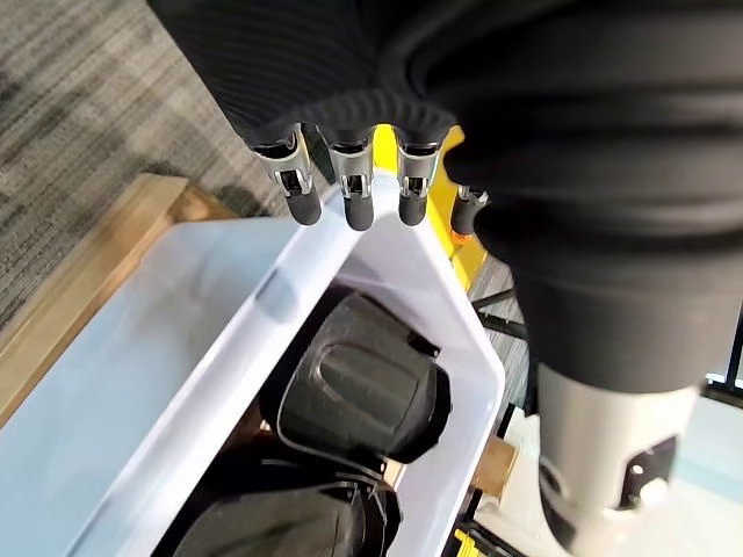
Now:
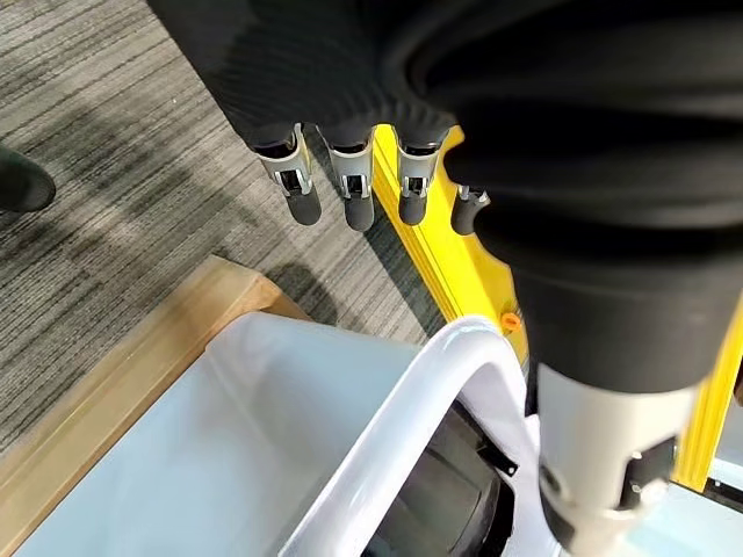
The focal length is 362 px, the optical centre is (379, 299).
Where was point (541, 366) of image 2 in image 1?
on the gripper
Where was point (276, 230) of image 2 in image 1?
[210, 147]
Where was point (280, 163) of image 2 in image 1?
on the gripper
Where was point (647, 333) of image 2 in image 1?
on the gripper
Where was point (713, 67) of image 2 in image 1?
on the gripper
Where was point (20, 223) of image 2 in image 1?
out of view
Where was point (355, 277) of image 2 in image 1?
hidden
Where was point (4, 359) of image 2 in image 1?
out of view
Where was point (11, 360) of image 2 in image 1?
out of view
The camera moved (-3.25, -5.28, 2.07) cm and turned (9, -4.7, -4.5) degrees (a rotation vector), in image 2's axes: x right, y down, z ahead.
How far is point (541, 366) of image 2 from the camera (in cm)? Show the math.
In image 1: it moves with the camera, so can't triangulate
Estimated depth ≈ 7.0 cm
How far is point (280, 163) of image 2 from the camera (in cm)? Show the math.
In image 1: it moves with the camera, so can't triangulate
Estimated depth ≈ 13.1 cm
